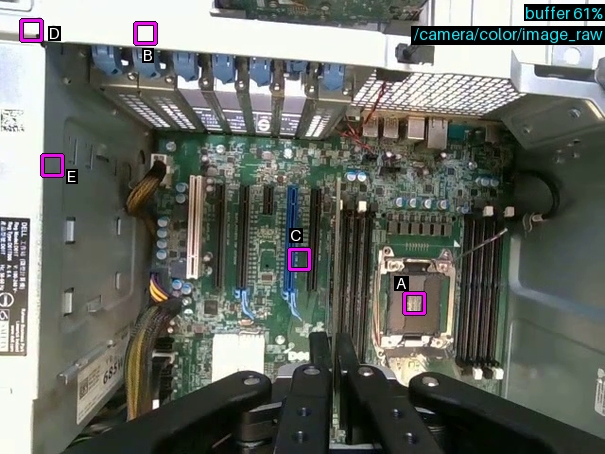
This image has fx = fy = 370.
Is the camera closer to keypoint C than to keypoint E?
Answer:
No.
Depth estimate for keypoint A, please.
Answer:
The depth of keypoint A is 33.9 centimeters.
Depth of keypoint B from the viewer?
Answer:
The depth of keypoint B is 16.5 centimeters.
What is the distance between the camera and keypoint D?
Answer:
The depth of keypoint D is 16.3 centimeters.
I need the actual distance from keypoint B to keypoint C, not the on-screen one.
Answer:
The actual distance between keypoint B and keypoint C is close to 21.2 centimeters.
